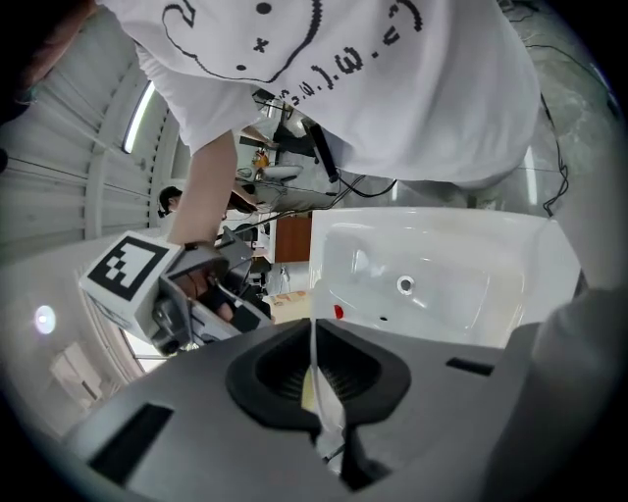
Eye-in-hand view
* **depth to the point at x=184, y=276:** 9.6 cm.
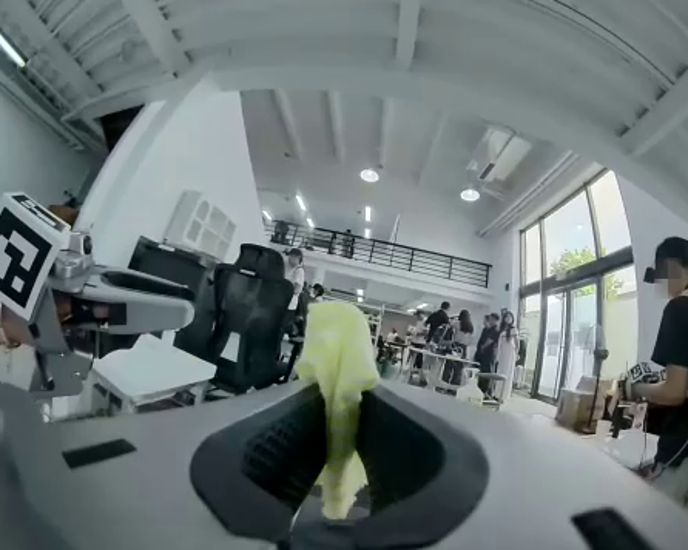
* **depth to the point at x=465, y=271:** 655.8 cm.
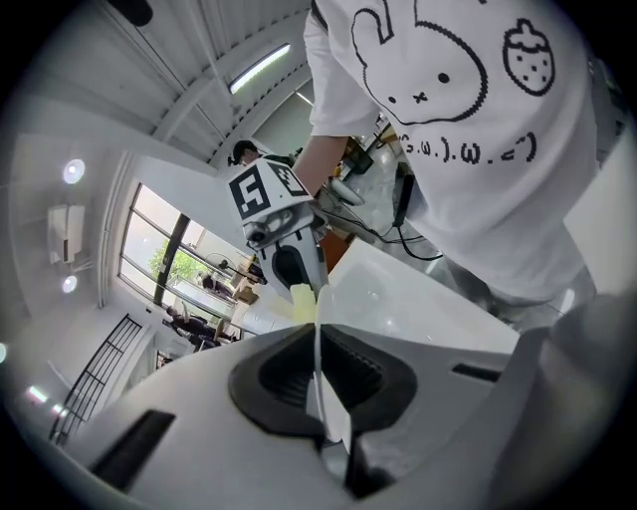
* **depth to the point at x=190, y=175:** 270.7 cm.
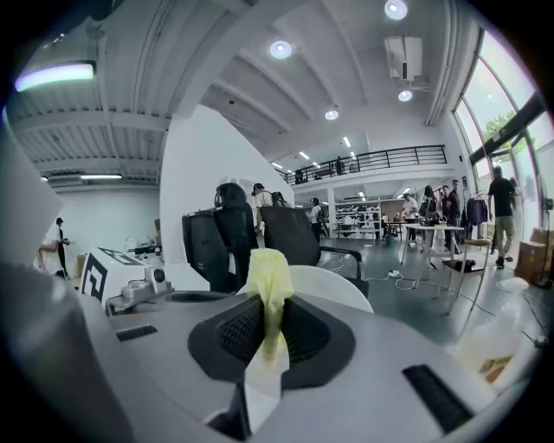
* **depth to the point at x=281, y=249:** 74.8 cm.
